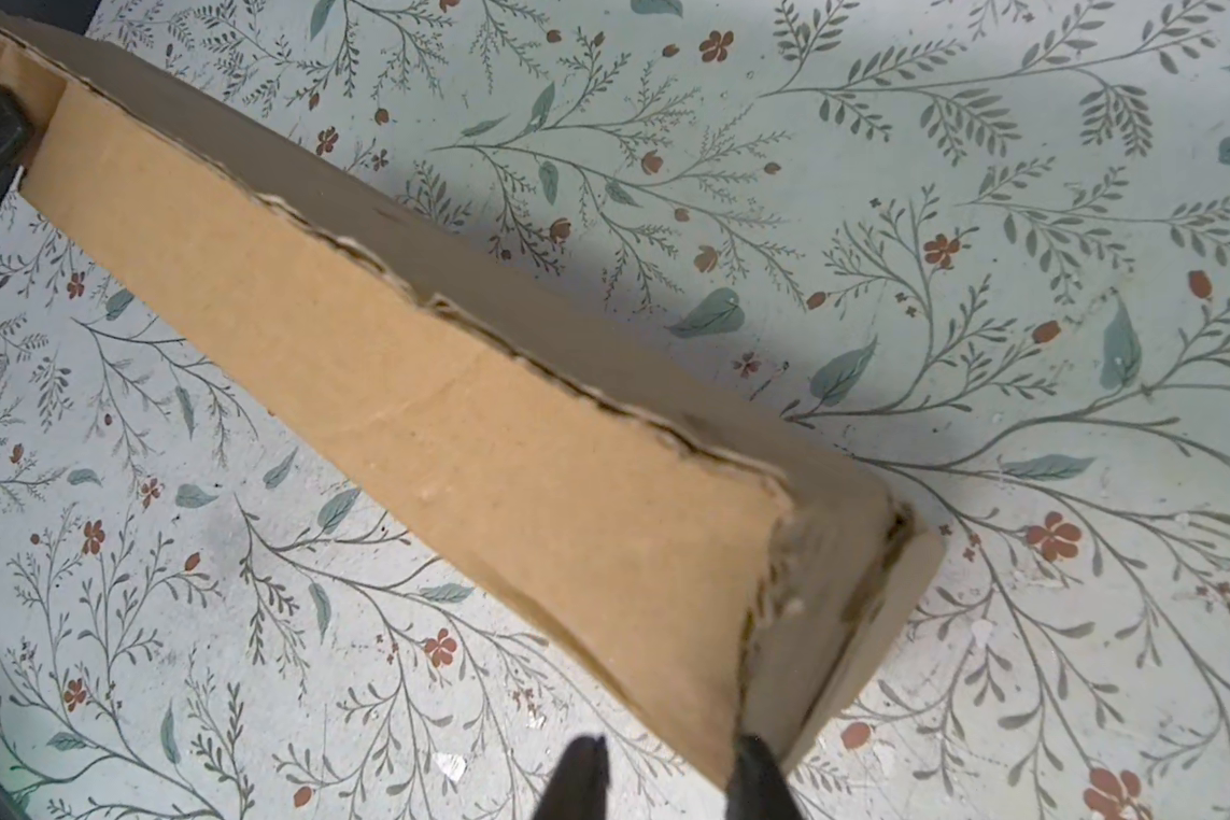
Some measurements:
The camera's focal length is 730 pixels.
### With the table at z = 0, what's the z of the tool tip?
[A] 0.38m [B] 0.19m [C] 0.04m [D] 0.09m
[B]

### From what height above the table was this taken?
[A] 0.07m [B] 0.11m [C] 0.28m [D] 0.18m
[C]

